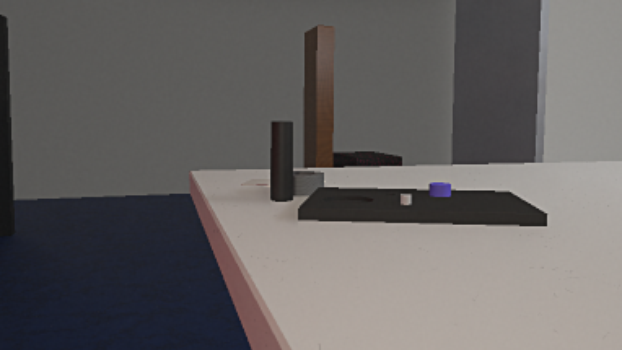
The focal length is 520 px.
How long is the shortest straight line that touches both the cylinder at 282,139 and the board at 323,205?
Roughly 0.02 m

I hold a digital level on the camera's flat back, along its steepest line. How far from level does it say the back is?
Roughly 84°

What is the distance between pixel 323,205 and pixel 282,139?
Roughly 0.09 m

